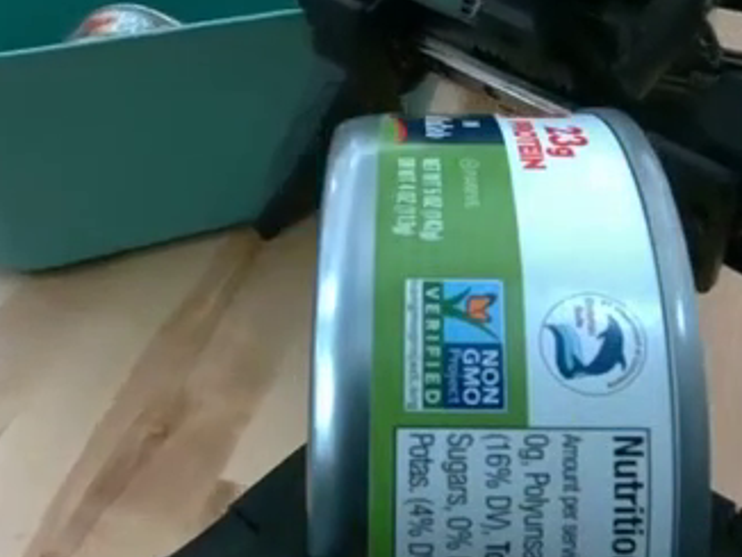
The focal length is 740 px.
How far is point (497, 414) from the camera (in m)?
0.060
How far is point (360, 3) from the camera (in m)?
0.223
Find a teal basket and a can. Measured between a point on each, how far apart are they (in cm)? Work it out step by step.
Teal basket: pixel (78, 151), depth ~ 29.4 cm
Can: pixel (508, 419), depth ~ 6.0 cm
Gap across the image ~ 15.5 cm
Depth gap = 29.4 - 6.0 = 23.4 cm
Distance = sqrt(gap across the image**2 + depth gap**2) = sqrt(15.5**2 + 23.4**2) = 28.1 cm
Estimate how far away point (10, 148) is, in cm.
28.3
